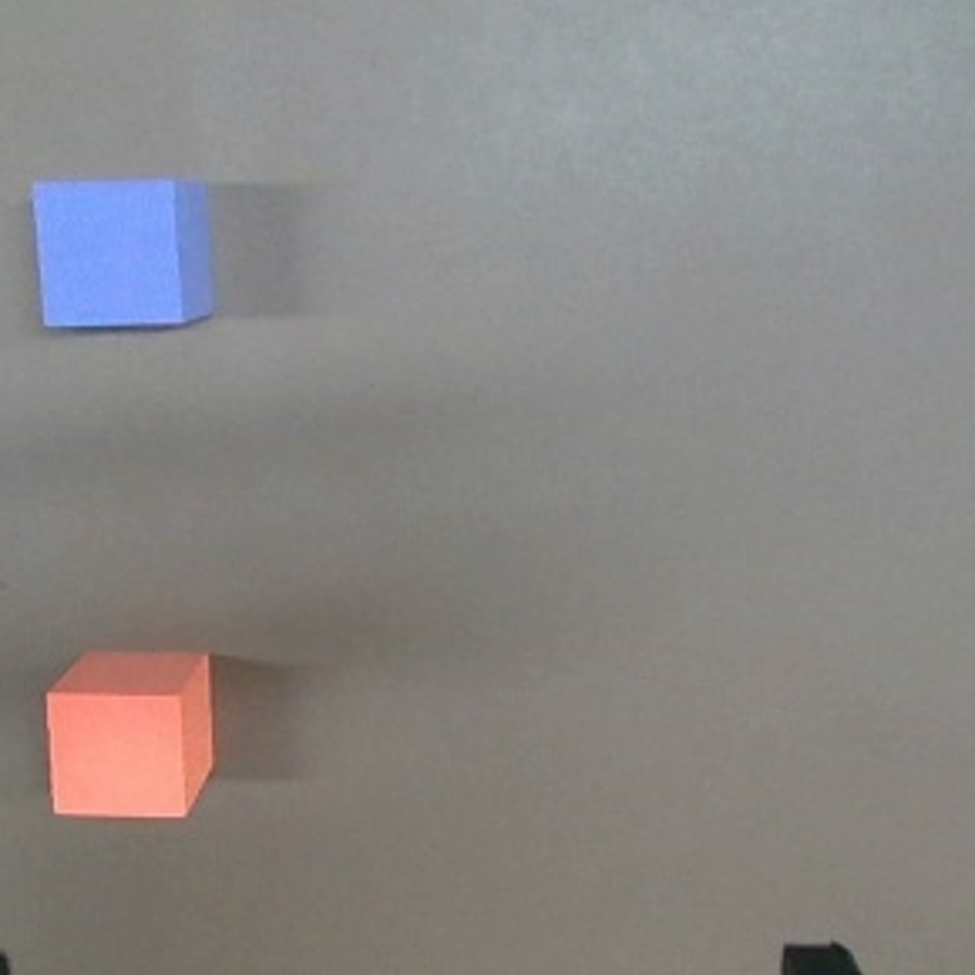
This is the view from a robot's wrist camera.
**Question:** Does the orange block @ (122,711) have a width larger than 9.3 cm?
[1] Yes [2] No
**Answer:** 2

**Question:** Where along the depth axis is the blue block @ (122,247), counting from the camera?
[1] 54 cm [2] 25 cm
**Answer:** 1

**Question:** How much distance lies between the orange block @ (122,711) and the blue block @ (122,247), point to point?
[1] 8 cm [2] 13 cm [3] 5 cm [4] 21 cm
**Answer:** 4

